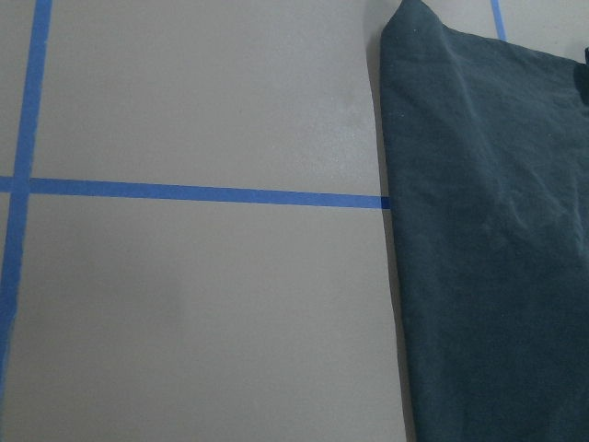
nearest to cam (the spot at (535,334)|the spot at (76,289)): spot at (76,289)
the spot at (237,136) observed depth (inches): 12.1
lens-to-spot at (257,238) distance (inches): 11.5
the spot at (14,175) depth estimate (inches): 10.1
the spot at (41,72) distance to camera (inches): 10.9
the spot at (220,339) distance to camera (inches): 10.6
